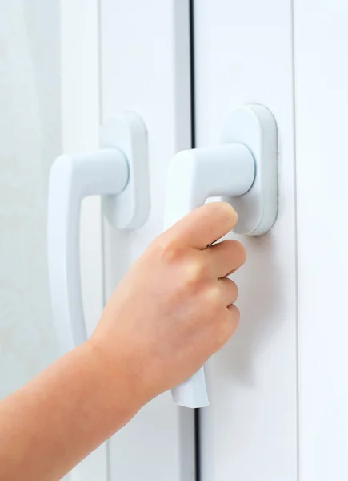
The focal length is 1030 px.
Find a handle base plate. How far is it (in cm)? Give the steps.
Location: (265, 159)
Endpoints: (252, 105), (258, 235)
Size in the image = sqrt((258 - 252)^2 + (235 - 105)^2) = 130 px
True size ≈ 6.8 cm
Depth = focal length * true size / size in the image = 1030 * 6.8 / 130 = 53.9 cm
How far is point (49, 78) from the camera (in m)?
0.682
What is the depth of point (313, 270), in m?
0.513
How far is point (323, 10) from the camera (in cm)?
49.6
